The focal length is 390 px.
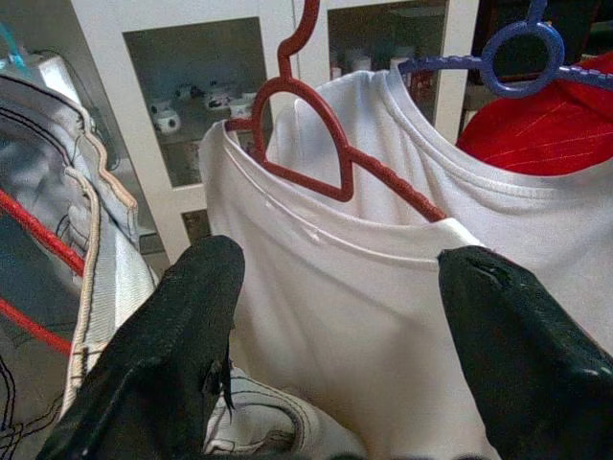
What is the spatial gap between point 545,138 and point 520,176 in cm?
9.4

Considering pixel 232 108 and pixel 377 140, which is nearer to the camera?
pixel 377 140

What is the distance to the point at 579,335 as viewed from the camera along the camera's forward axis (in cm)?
6.4

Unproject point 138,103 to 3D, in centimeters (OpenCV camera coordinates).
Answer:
(-33.1, -23.8, 74.0)

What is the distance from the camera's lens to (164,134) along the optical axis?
2.731 ft

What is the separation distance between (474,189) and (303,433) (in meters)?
0.193

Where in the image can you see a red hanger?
[304,133]

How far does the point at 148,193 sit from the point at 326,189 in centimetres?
68.1

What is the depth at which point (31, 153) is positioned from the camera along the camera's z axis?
19.9cm

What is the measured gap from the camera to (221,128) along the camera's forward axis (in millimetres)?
284

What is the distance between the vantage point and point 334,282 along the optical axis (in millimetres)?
255

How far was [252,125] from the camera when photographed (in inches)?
10.08

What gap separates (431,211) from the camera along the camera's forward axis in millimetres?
185

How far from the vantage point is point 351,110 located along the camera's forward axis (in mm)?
296

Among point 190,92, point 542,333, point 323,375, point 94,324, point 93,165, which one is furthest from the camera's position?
point 190,92

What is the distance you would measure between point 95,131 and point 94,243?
74mm

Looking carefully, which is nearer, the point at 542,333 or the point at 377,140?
the point at 542,333

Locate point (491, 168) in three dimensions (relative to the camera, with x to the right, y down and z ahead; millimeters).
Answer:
(122, -41, 264)
